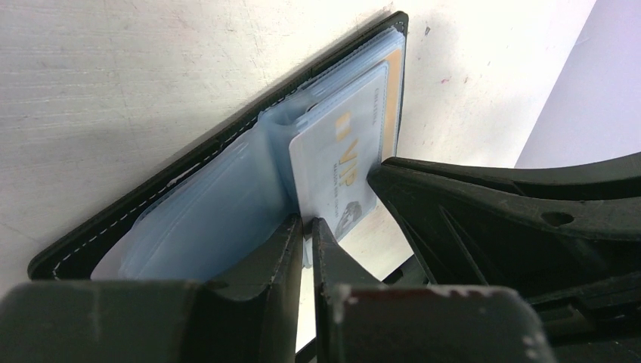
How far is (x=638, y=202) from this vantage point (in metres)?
0.110

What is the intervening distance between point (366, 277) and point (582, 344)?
99 mm

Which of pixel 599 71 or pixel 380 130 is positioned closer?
pixel 380 130

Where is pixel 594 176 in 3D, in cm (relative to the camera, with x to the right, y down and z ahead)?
(11.2, -0.4, 13.1)

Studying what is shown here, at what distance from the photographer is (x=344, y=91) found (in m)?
0.123

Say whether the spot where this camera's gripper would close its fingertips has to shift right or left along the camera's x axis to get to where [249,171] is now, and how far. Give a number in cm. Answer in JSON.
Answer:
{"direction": "left", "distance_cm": 1.9}

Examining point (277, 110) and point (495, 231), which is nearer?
point (277, 110)

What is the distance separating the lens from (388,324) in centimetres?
3.1

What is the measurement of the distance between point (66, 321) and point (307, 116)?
9.3 cm

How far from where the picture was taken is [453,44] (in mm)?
209

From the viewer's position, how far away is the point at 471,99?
0.918ft

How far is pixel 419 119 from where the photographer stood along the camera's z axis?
22.0cm

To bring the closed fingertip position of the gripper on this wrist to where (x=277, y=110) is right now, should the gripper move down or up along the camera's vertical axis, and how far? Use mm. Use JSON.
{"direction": "up", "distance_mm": 43}

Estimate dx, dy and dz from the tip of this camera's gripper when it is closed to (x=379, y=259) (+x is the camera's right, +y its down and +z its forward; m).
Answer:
(0.057, 0.047, 0.134)

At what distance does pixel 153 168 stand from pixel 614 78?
758 mm

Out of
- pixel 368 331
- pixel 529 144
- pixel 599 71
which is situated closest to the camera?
pixel 368 331

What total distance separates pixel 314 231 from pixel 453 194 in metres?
0.062

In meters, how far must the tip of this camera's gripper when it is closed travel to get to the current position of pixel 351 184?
0.028

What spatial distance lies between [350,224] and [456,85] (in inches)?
5.60

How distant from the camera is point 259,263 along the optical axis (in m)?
0.090

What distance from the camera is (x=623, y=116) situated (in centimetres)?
57.2

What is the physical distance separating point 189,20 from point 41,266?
0.241ft

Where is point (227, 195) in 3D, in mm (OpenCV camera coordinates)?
(-31, 3, 112)

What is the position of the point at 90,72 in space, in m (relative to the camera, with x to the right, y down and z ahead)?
(-0.052, -0.026, 0.073)

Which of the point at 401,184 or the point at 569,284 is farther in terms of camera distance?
the point at 401,184

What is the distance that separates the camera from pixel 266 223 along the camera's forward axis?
5.18 inches

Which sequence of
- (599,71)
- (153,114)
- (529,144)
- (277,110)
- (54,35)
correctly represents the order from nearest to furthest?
(54,35) → (153,114) → (277,110) → (599,71) → (529,144)
